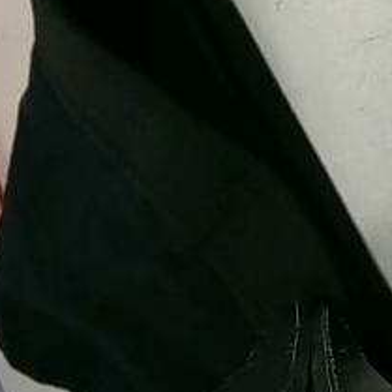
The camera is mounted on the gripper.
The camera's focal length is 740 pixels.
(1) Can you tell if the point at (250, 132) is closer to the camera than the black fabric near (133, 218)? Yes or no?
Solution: Yes
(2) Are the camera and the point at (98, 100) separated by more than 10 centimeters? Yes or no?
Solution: Yes
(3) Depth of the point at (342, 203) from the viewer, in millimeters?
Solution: 137 millimeters
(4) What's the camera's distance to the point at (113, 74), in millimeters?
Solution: 169 millimeters
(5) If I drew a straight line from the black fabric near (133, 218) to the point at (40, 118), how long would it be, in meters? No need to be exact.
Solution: 0.05 meters
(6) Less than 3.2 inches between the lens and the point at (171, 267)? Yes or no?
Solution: No
